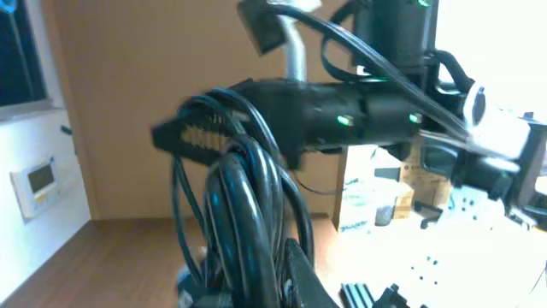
What's the distance to the surface at (438, 97) from the camera position?
Answer: About 240 millimetres
What's the distance to the surface at (19, 270) from the camera position?
Answer: About 641 millimetres
What's the distance to the surface at (385, 19) from the camera position?
Answer: About 205 millimetres
What's the distance to the surface at (430, 61) from the camera position?
Answer: About 233 millimetres
What's the distance to the surface at (419, 235) from the camera position?
Answer: About 2254 millimetres
What's the distance to the surface at (19, 23) from the camera position?
Answer: About 726 millimetres
